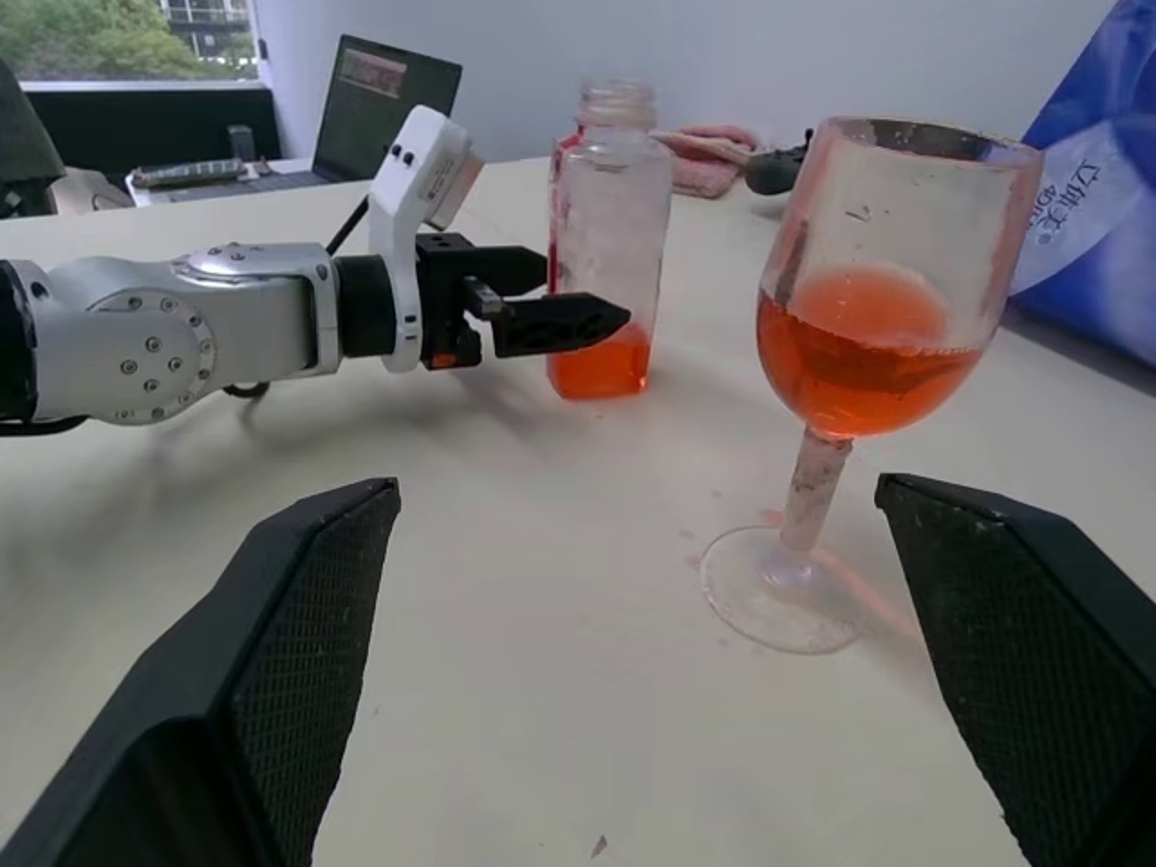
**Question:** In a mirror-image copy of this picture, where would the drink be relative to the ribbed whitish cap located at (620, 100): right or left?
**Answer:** Left.

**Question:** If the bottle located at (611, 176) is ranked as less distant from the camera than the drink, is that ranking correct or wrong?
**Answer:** Wrong.

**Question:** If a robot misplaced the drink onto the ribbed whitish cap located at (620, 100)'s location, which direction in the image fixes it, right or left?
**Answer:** Right.

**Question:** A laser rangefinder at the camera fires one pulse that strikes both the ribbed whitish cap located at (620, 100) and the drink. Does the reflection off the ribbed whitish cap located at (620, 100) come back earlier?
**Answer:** No.

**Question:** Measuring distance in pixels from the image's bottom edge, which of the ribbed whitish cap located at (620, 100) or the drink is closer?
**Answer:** The drink.

